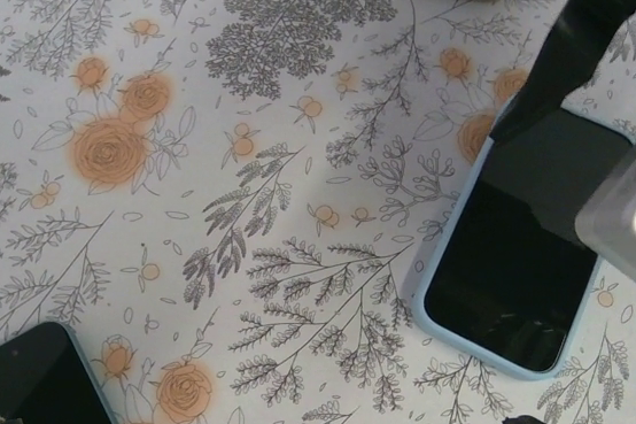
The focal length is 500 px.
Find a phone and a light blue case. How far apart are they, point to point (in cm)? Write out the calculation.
Phone: pixel (503, 291), depth ≈ 24.8 cm
Light blue case: pixel (517, 371), depth ≈ 24.0 cm
Gap in the image plane ≈ 3.9 cm
Depth gap = 24.8 - 24.0 = 0.8 cm
Distance = √(gap in the image plane² + depth gap²) = √(3.9² + 0.8²) = 4.0 cm
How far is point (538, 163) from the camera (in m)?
0.268
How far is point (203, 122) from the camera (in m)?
0.290
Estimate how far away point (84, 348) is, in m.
0.254
